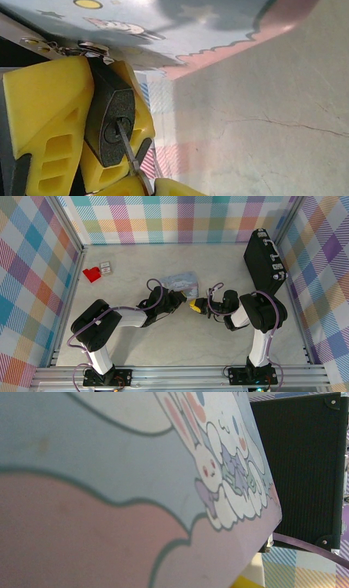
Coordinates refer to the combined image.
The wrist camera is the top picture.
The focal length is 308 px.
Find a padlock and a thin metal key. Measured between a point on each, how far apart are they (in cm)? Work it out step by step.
Padlock: at (107, 121), depth ≈ 10.5 cm
Thin metal key: at (127, 141), depth ≈ 10.8 cm
Gap across the image ≈ 1.0 cm
Depth gap = 10.8 − 10.5 = 0.3 cm
Distance = √(gap across the image² + depth gap²) = √(1.0² + 0.3²) = 1.0 cm
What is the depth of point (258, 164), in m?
0.185
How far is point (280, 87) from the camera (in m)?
0.148
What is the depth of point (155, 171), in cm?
79.9
